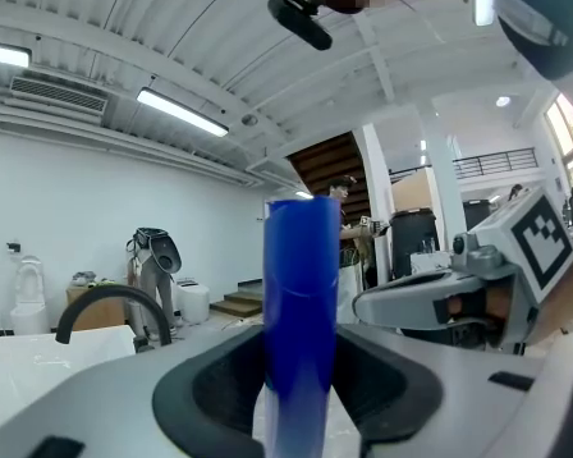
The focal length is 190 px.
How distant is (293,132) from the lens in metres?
2.779

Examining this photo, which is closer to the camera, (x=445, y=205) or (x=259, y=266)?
(x=445, y=205)

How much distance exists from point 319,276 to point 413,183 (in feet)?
12.711

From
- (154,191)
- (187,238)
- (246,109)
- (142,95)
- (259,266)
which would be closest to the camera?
(142,95)

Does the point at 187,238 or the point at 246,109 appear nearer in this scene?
the point at 246,109

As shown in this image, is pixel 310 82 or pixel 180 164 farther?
pixel 180 164

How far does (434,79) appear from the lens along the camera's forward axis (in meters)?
1.613

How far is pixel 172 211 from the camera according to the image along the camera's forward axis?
2.796m

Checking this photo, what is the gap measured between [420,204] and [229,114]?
10.922 ft

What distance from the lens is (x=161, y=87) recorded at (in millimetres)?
1696

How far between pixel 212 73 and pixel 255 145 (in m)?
1.482

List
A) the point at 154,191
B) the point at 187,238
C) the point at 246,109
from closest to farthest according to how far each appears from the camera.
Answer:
the point at 246,109
the point at 154,191
the point at 187,238

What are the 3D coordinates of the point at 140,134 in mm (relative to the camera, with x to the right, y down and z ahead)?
(-2217, -1422, 2387)

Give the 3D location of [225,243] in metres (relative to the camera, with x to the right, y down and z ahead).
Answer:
(-1.136, 0.271, 3.528)

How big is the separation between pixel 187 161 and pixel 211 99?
1.197 m

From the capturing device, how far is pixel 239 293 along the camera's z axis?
325.2 cm

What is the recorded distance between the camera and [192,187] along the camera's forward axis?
10.212ft

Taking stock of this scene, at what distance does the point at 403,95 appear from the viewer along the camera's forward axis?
1.855 meters

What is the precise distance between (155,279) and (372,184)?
2.806 meters

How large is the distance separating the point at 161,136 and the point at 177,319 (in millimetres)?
2716

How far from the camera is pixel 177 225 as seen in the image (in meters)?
2.843

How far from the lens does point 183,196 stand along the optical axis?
2975 mm

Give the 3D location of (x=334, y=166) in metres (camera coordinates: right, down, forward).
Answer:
(0.837, -1.101, 3.260)
